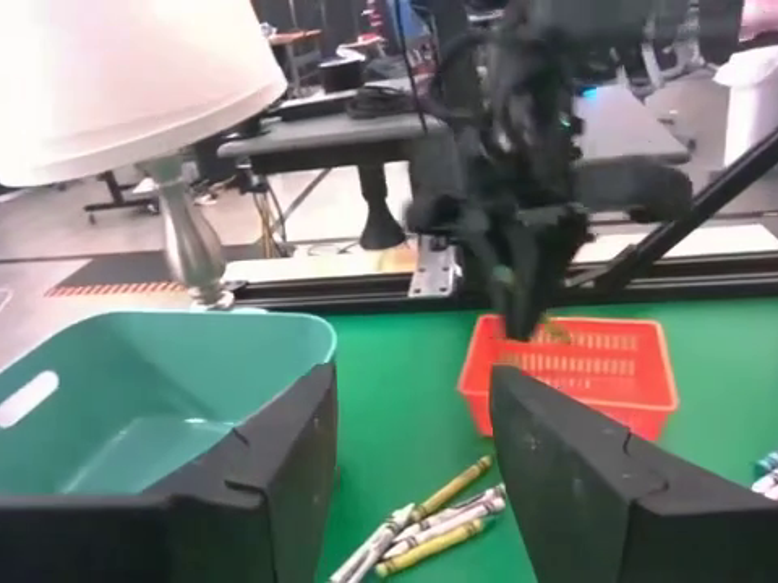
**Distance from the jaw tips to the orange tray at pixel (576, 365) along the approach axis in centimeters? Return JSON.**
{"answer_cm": 32.9}

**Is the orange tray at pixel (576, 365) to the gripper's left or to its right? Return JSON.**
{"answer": "right"}

